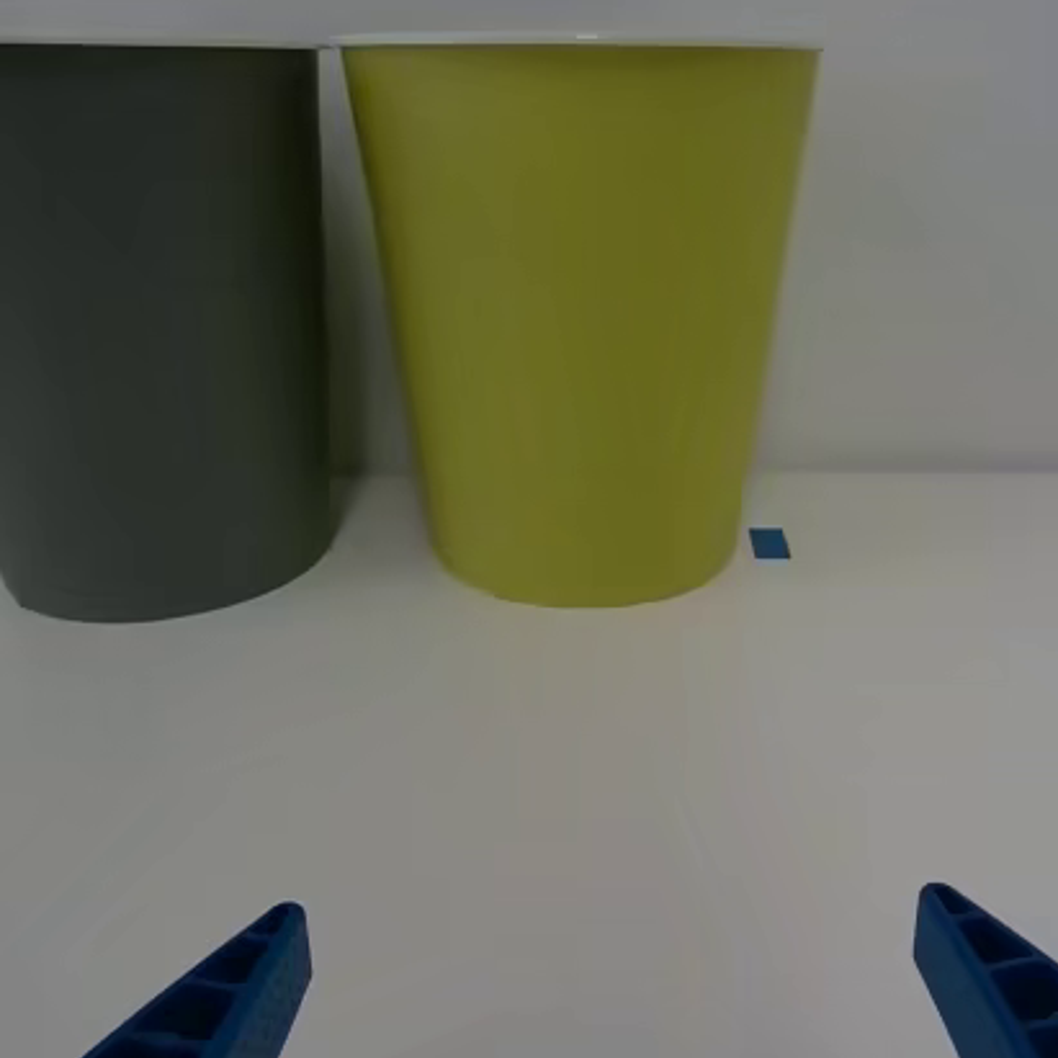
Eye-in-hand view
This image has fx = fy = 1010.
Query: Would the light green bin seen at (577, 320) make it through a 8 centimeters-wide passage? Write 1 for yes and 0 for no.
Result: 0
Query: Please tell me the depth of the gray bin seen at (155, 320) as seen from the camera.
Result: About 38.5 centimeters
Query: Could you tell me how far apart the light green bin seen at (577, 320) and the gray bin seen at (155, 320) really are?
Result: About 16.2 centimeters
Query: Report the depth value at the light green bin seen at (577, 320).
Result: About 39.1 centimeters
